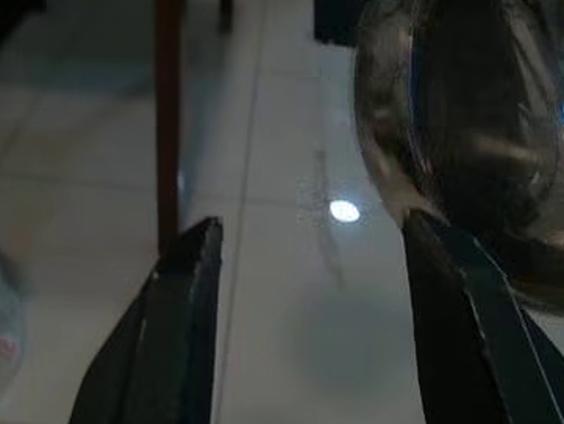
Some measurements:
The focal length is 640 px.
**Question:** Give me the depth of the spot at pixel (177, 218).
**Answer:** Looks like 1072 millimeters.

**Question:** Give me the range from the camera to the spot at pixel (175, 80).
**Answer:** I'd say 911 millimeters.

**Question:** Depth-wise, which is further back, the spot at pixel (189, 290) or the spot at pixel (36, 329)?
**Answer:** The spot at pixel (36, 329) is farther.

